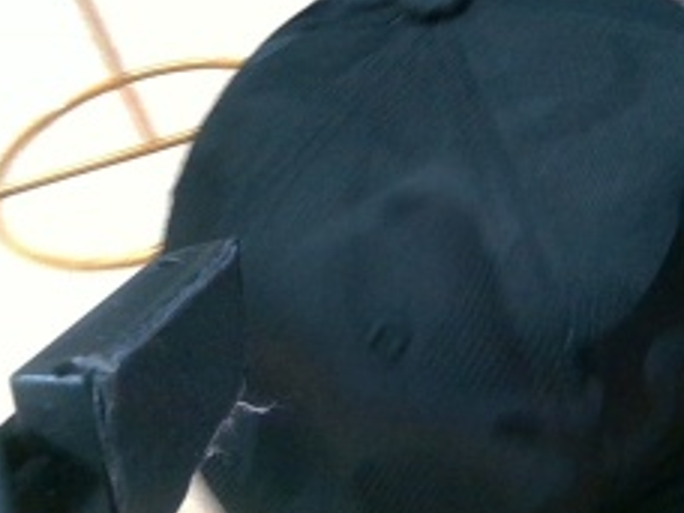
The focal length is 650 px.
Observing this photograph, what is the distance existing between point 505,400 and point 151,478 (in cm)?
6.6

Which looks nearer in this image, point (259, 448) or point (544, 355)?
point (544, 355)

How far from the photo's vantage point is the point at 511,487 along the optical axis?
0.404 feet

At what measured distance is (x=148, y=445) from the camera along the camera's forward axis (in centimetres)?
7.3

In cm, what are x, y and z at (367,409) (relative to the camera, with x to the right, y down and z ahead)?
(0.5, 2.9, 12.6)

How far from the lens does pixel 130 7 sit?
47.4 centimetres

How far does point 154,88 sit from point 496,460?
32.6cm

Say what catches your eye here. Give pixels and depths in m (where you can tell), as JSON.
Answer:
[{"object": "wire ring", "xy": [94, 187]}, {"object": "cap", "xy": [487, 187], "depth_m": 0.122}]

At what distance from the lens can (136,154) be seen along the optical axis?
0.340 metres

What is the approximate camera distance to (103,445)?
2.64 inches

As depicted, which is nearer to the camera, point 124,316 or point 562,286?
point 124,316

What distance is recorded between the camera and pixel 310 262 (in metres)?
0.121

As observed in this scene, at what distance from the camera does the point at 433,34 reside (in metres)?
0.149

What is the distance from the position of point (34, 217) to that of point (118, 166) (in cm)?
4.3

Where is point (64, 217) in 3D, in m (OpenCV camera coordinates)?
(-0.123, -0.018, 0.316)

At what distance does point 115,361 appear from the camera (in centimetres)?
6.7

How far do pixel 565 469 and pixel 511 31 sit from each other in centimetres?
9.5

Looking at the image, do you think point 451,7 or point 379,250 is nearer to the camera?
point 379,250
